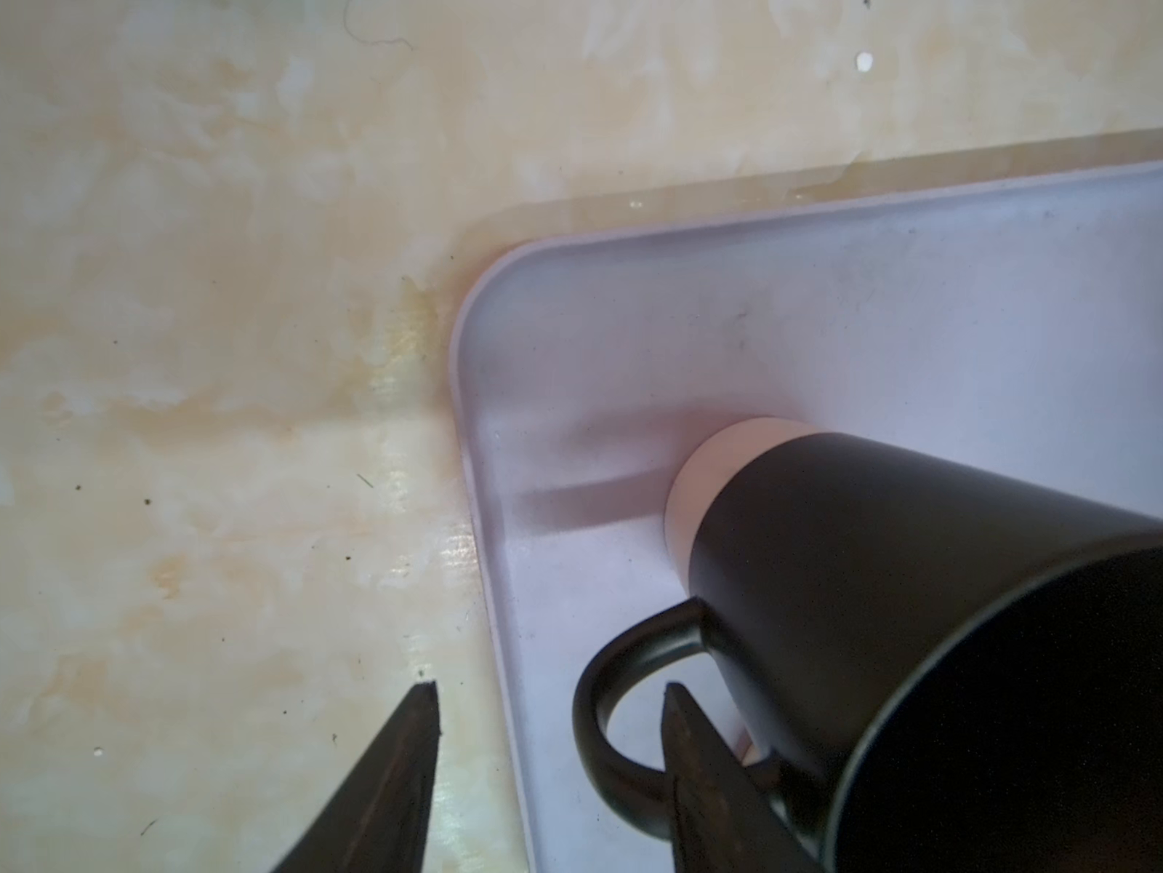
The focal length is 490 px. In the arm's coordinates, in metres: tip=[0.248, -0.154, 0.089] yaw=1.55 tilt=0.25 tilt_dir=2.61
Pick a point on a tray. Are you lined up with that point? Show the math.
Tray: pixel (843, 303)
Going straight down, the gripper lands at: (515, 526)
Gap right in the picture ≈ 0.112 m
Gap up in the picture ≈ 0.070 m
Picture right, in the arm's axes = (cos(yaw), sin(yaw)) = (cos(1.55), sin(1.55)) = (0.021, 1.000)
Picture up, in the arm's axes = (-sin(yaw), cos(yaw)) = (-1.000, 0.021)
Move = gap right · picture right + gap up · picture up = 0.112 · (0.021, 1.000) + 0.070 · (-1.000, 0.021) = (-0.068, 0.113) m
Target = tip + move = (0.248, -0.154) + (-0.068, 0.113) = (0.180, -0.041) m
Distance to move = √((-0.068)² + 0.113²) = 0.132 m
Lined up (within 0.02 m)? 0.132 ≥ 0.02, so no
